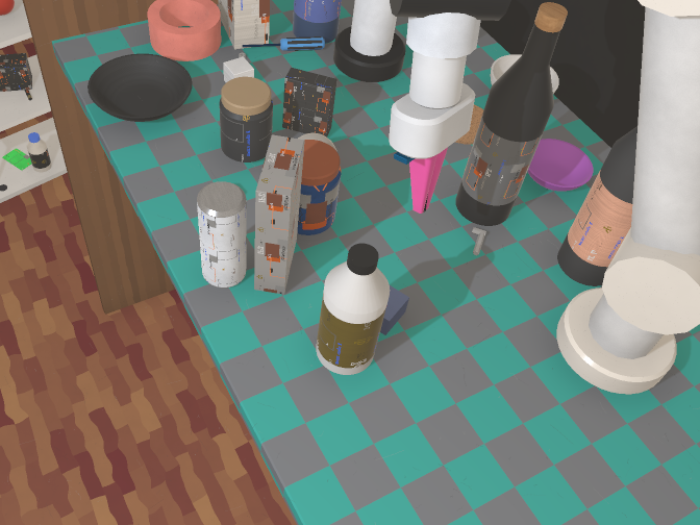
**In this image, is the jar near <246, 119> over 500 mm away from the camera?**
yes

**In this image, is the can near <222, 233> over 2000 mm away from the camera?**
no

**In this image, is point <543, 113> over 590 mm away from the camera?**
yes

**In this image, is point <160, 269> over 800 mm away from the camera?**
yes

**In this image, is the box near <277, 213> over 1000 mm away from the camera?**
no

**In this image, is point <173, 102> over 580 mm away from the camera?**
yes

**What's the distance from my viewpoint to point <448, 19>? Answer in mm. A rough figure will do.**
648 mm

